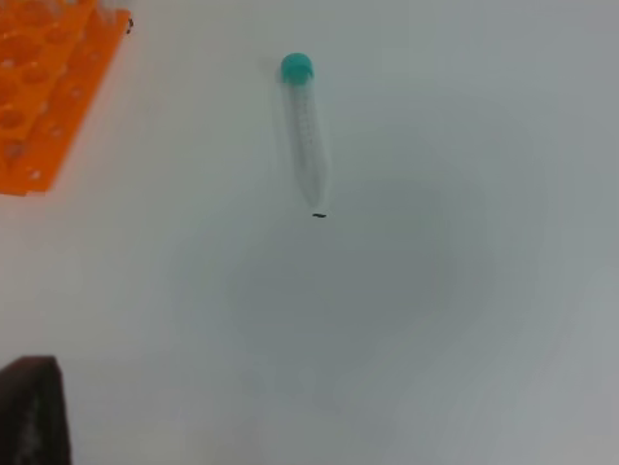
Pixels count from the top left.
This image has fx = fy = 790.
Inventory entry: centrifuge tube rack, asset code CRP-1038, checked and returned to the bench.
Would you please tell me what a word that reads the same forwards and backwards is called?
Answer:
It is called a palindrome.
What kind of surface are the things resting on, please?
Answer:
A plain, pale, smooth surface.
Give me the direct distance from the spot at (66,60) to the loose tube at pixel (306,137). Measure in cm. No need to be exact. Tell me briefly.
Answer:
15 cm
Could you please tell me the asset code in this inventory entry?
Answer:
The asset code is CRP-1038.
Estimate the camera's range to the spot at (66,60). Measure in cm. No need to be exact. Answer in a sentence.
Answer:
It's about 48 cm away.
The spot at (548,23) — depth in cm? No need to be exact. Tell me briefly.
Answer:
About 59 cm.
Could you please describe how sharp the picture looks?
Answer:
Slightly soft and grainy.
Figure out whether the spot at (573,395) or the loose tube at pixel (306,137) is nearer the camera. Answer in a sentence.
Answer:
The spot at (573,395) is closer to the camera.
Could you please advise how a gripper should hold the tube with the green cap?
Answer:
Gently, around the middle of its body.
